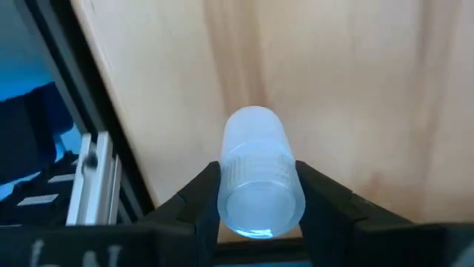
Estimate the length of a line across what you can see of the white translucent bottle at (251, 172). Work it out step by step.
Physical size ≈ 2.9 cm
Endpoints: (221, 172), (295, 172)
Size in the image = 295 − 221 = 74 px
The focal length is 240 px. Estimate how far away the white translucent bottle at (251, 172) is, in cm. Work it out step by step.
Depth = focal length × physical size ÷ size in the image = 240 × 2.9 ÷ 74 = 9.4 cm
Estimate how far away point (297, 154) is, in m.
0.152
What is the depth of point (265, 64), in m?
0.131
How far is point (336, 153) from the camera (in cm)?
14.9
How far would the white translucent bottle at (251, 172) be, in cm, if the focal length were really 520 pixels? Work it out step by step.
Depth = focal length × physical size ÷ size in the image = 520 × 2.9 ÷ 74 = 20.4 cm
